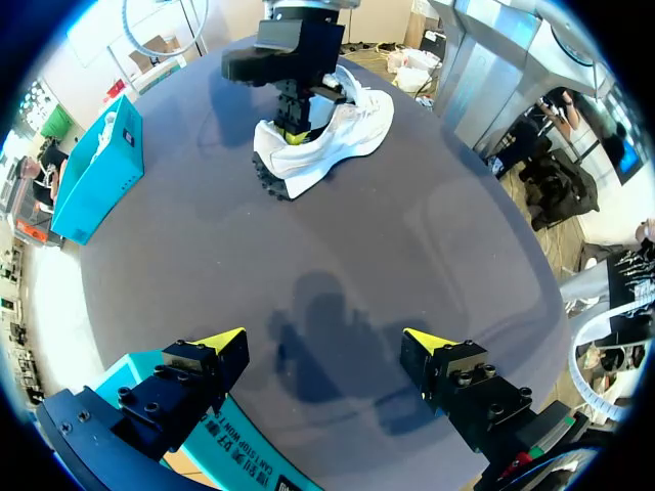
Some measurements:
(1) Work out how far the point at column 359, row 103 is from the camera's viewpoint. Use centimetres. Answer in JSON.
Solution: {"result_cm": 25.9}
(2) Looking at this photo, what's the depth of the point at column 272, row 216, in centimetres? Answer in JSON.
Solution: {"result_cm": 31.7}
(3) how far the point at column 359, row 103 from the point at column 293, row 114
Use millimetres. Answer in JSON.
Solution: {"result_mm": 112}
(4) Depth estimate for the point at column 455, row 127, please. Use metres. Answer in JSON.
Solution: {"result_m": 0.592}
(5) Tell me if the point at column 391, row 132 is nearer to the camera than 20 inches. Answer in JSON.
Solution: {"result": true}
